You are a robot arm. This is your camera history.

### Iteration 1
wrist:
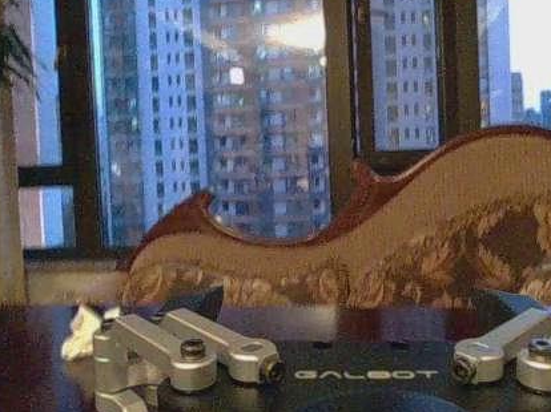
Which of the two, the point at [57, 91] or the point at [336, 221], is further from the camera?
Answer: The more distant is the point at [57, 91].
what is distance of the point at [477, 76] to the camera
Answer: Looks like 2.28 metres.

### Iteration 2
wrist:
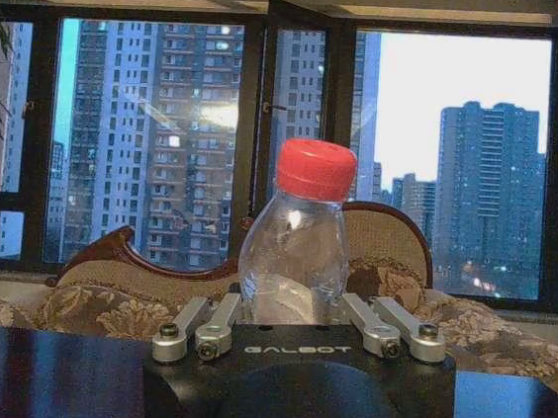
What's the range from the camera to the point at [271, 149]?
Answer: Depth: 2.22 metres.
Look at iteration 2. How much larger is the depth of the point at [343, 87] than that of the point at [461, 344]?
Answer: Looks like 1.29 metres.
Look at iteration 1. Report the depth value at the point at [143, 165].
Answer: I'd say 2.72 metres.
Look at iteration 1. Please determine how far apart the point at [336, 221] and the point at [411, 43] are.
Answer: Roughly 1.05 metres in a straight line.
